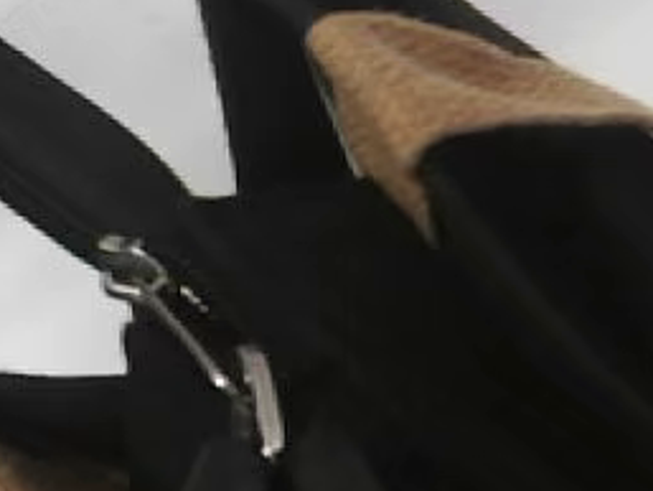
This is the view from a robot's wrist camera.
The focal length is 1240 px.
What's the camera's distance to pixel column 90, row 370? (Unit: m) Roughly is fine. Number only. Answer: 0.39
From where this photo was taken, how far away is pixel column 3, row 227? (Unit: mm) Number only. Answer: 424
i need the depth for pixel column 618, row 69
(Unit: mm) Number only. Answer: 347
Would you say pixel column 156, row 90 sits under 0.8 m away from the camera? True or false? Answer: True
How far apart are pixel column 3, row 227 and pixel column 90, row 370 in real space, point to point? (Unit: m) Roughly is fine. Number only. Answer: 0.07
